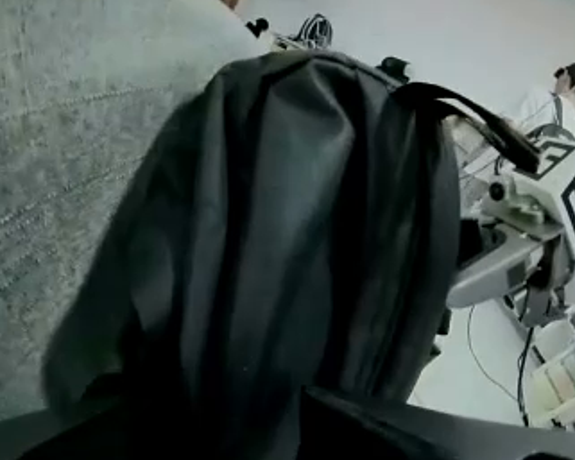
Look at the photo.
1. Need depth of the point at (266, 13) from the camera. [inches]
about 141.1 in
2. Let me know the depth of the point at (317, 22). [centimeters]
about 267.1 cm
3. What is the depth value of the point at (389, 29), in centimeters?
about 254.7 cm
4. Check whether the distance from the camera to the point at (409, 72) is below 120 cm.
no
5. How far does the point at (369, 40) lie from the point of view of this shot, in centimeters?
about 269.4 cm
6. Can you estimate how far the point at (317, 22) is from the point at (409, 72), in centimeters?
about 112.7 cm
